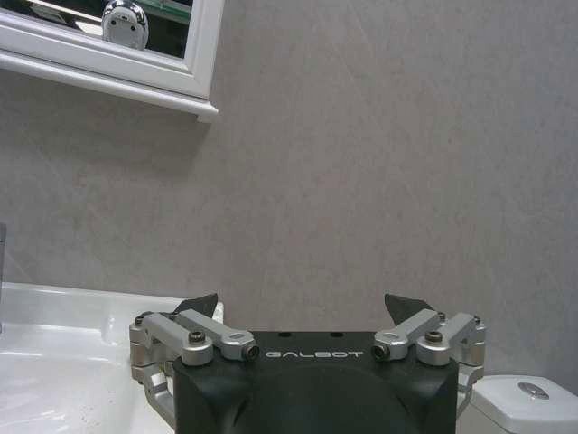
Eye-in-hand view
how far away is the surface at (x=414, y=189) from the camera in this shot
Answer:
approximately 860 millimetres
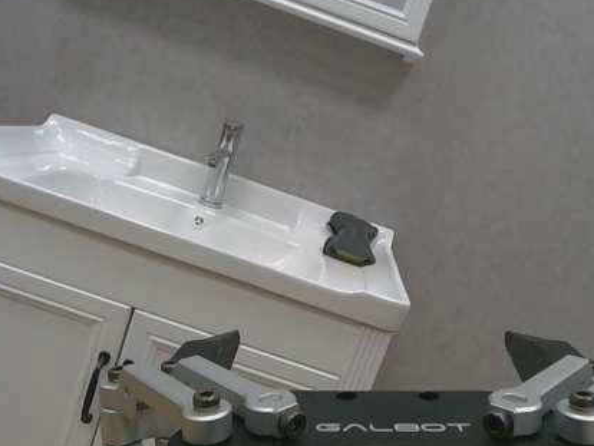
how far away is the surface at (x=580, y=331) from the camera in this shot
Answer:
approximately 1287 millimetres
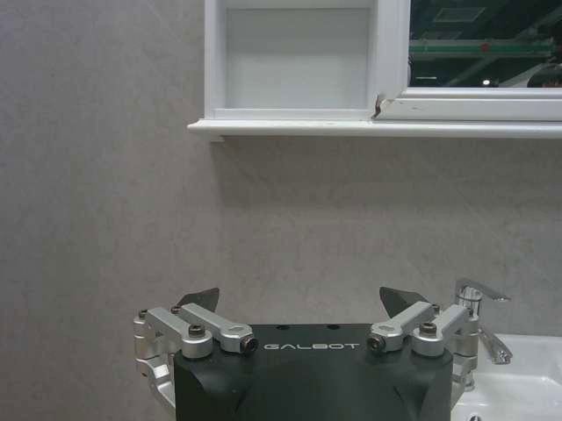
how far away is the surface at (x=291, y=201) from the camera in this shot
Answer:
approximately 674 millimetres
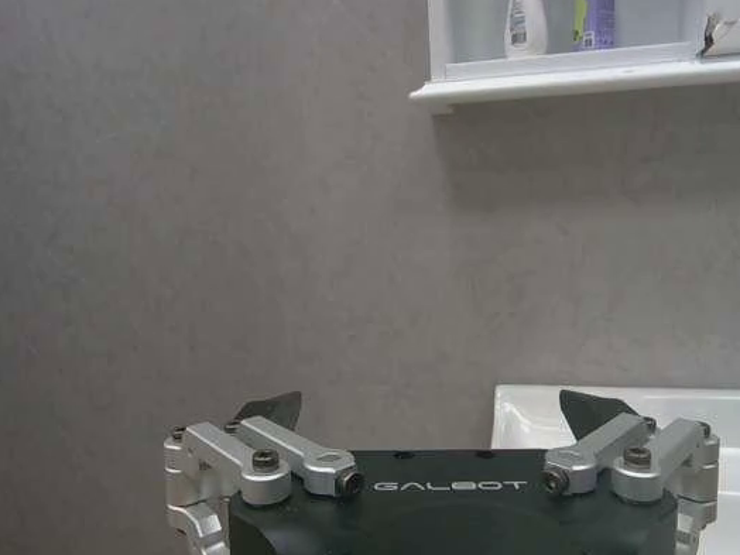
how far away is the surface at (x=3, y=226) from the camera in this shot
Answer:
approximately 937 millimetres
